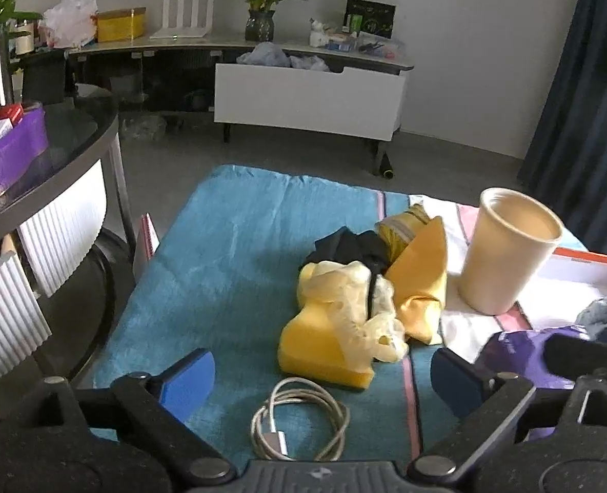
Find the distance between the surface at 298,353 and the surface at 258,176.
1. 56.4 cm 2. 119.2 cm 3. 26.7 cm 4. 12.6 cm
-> 3
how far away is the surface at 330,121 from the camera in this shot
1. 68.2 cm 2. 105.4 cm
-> 2
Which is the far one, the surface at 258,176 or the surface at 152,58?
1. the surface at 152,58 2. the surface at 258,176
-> 1
